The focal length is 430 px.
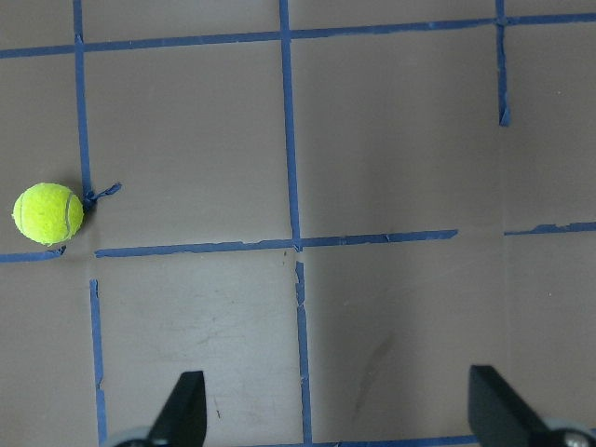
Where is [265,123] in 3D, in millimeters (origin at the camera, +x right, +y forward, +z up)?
(-42, 494, 114)

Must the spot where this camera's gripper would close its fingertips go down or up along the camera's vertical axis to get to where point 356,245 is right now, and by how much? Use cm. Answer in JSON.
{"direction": "up", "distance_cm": 3.2}

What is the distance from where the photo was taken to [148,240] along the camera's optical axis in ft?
1.639

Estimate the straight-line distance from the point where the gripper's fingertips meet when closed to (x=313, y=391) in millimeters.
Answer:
366

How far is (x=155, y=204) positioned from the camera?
0.498 meters

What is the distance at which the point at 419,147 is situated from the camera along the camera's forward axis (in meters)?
0.492

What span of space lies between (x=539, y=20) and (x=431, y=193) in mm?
231

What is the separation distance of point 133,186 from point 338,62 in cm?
27.5

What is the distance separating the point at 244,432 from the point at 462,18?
538mm

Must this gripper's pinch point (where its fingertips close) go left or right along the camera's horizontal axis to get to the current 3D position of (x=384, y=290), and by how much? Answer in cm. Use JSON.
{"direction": "right", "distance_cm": 8.3}

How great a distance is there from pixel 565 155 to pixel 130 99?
50.1 cm

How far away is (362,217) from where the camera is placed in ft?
1.623

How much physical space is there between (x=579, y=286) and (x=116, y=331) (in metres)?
0.537

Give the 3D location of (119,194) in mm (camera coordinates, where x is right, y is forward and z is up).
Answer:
(-211, 499, 33)

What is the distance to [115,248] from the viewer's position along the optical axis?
0.500 metres

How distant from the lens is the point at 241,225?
49.7cm

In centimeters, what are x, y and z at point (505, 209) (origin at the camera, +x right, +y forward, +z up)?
(23.2, 49.1, 1.6)

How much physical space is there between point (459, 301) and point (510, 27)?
1.039 feet

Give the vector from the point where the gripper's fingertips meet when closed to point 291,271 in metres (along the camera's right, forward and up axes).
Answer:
(-0.025, 0.337, 0.002)

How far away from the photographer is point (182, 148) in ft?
1.629

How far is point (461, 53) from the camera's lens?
1.601ft

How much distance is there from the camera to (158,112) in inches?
19.53
